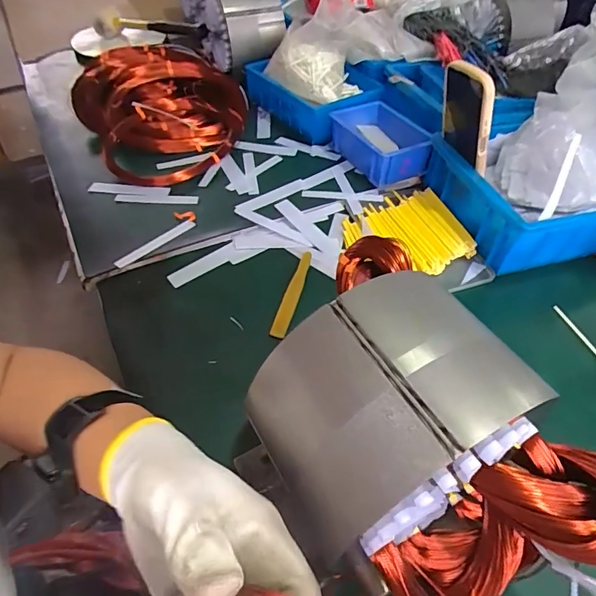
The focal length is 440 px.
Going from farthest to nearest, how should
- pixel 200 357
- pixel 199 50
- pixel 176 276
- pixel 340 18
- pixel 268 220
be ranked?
1. pixel 199 50
2. pixel 340 18
3. pixel 268 220
4. pixel 176 276
5. pixel 200 357

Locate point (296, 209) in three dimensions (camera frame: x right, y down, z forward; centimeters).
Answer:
(-0.2, -11.8, 59.3)

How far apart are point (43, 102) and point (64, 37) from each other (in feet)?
0.948

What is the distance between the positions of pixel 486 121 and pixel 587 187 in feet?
0.427

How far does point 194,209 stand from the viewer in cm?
58.6

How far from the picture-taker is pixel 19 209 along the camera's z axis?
183.0 centimetres

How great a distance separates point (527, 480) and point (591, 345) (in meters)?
0.319

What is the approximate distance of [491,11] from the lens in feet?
2.636

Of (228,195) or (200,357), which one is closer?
(200,357)

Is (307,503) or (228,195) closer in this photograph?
(307,503)

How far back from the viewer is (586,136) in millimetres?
516

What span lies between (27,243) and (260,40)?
4.691ft

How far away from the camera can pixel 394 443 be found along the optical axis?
199mm

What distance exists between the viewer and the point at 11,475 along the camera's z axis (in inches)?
11.58

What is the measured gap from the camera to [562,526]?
21.6 centimetres

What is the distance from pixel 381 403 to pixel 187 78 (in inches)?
28.59

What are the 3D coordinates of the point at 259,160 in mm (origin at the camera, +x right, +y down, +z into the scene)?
(-59, -209, 674)

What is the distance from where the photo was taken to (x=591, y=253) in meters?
0.564

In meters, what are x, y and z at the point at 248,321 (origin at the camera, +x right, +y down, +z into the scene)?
(-0.054, 0.025, 0.477)

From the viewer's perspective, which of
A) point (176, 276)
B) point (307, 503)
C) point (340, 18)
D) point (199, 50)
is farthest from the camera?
point (199, 50)

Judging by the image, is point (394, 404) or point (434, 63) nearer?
point (394, 404)

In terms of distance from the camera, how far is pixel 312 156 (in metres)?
0.685

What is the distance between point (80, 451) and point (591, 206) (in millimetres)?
537
